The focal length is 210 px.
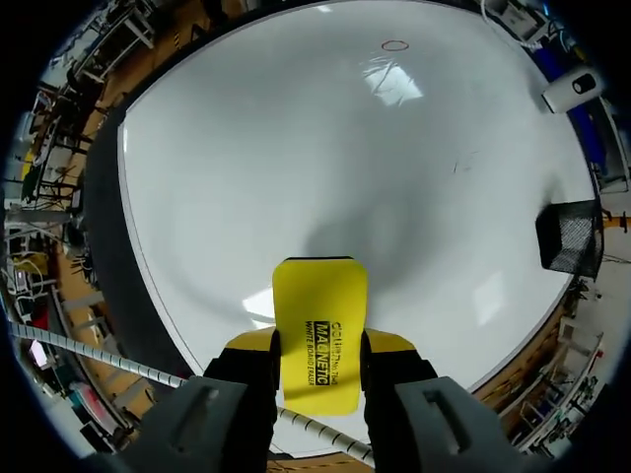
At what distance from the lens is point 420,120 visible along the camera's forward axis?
15.5cm

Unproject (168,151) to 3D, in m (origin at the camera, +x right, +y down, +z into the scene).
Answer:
(-0.167, -0.098, 0.166)

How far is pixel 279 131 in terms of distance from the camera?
161mm

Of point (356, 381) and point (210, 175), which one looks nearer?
point (356, 381)

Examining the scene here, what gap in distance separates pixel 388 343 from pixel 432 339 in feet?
0.386

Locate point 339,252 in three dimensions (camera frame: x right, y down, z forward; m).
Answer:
(0.015, 0.009, 0.162)

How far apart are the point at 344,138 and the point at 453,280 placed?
158 mm

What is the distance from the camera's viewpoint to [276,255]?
0.165 metres

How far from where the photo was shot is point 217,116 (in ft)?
0.535

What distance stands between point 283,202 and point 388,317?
5.15 inches

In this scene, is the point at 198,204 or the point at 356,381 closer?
the point at 356,381

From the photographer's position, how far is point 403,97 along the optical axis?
0.155 metres

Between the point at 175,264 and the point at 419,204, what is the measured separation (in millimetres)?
233

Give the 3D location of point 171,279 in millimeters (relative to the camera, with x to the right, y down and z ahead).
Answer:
(-153, 39, 170)

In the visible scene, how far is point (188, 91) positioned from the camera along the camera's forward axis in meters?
0.163

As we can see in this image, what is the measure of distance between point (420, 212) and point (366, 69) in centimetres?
15.6

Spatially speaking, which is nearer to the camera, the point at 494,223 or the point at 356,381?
the point at 356,381

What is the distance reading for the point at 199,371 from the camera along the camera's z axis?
17.2 cm

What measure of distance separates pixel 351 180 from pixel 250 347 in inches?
5.38

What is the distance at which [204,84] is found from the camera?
0.162 m

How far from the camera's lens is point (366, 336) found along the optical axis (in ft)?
0.304
